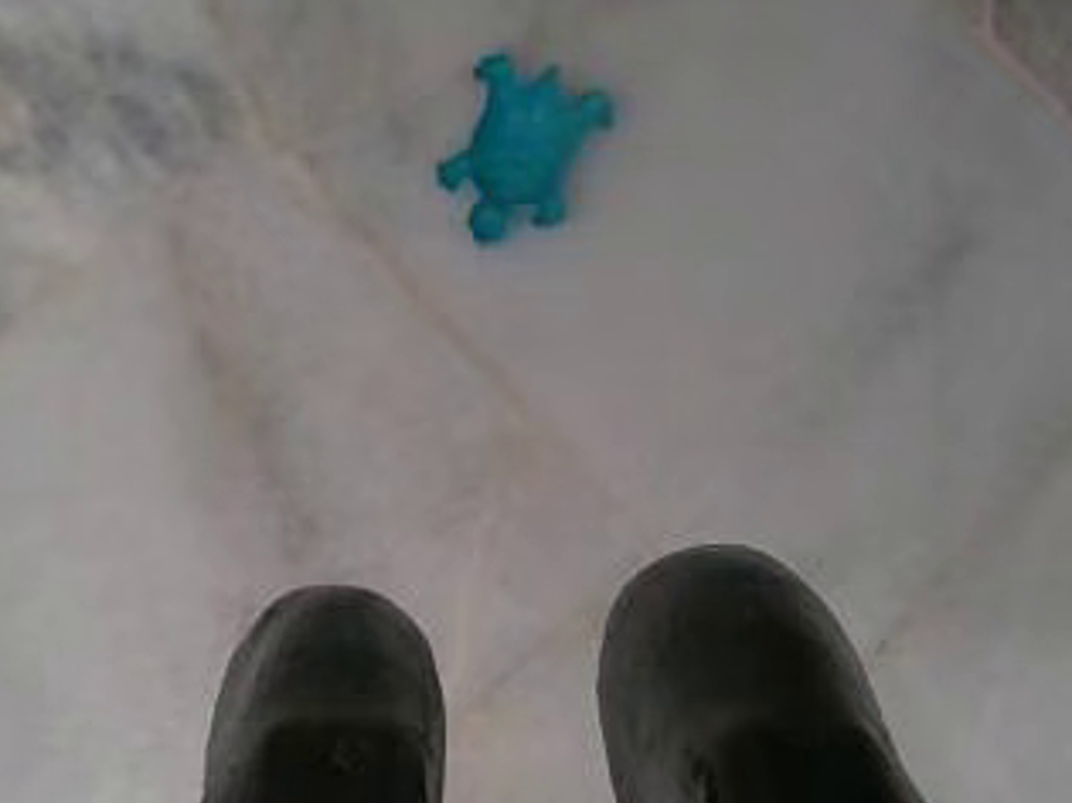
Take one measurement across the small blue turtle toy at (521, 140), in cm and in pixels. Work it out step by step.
Real span: about 9.4 cm
Opposite edges: (474, 235), (557, 68)
Apparent span = sqrt((557 - 474)^2 + (235 - 68)^2) = 186 px
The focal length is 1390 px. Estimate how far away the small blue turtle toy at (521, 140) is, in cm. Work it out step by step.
Depth = focal length * real span / apparent span = 1390 * 9.4 / 186 = 70.2 cm
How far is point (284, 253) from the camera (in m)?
0.71
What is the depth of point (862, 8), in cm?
67.9
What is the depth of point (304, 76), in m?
0.71
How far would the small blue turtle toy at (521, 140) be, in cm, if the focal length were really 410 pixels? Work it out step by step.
Depth = focal length * real span / apparent span = 410 * 9.4 / 186 = 20.7 cm
